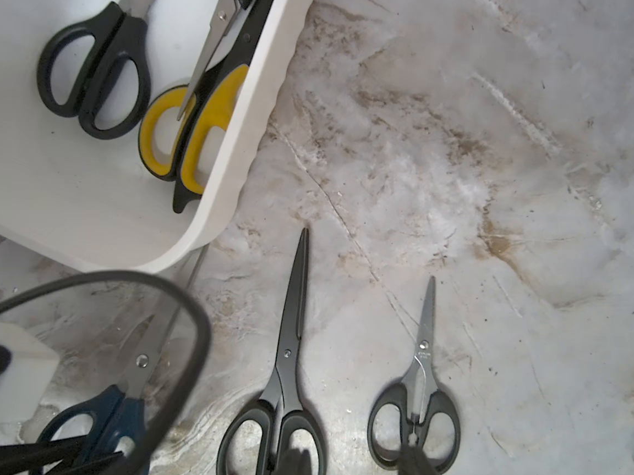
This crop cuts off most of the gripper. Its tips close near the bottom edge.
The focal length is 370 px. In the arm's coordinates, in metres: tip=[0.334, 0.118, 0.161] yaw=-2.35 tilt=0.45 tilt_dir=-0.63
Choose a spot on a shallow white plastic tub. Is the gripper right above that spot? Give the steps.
Shallow white plastic tub: at (64, 191)
Where the gripper would land: (374, 335)
Gap right in the picture ≈ -0.208 m
Gap up in the picture ≈ 0.088 m
Picture right, in the arm's axes = (cos(yaw), sin(yaw)) = (cos(-2.35), sin(-2.35)) = (-0.703, -0.711)
Picture up, in the arm's axes = (-sin(yaw), cos(yaw)) = (0.711, -0.703)
Move = gap right · picture right + gap up · picture up = -0.208 · (-0.703, -0.711) + 0.088 · (0.711, -0.703) = (0.209, 0.086) m
Target = tip + move = (0.334, 0.118) + (0.209, 0.086) = (0.543, 0.204) m
Length of the move = √(0.209² + 0.086²) = 0.226 m
Lined up (within 0.02 m)? 0.226 ≥ 0.02, so no
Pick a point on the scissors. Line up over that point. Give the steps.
Scissors: at (277, 399)
Where the gripper would land: (374, 335)
Gap right in the picture ≈ -0.063 m
Gap up in the picture ≈ -0.040 m
Picture right, in the arm's axes = (cos(yaw), sin(yaw)) = (cos(-2.35), sin(-2.35)) = (-0.703, -0.711)
Picture up, in the arm's axes = (-sin(yaw), cos(yaw)) = (0.711, -0.703)
Move = gap right · picture right + gap up · picture up = -0.063 · (-0.703, -0.711) + (-0.040) · (0.711, -0.703) = (0.016, 0.073) m
Target = tip + move = (0.334, 0.118) + (0.016, 0.073) = (0.350, 0.191) m
Length of the move = √(0.016² + 0.073²) = 0.075 m
Lined up before the move (within 0.02 m)? 0.075 ≥ 0.02, so no
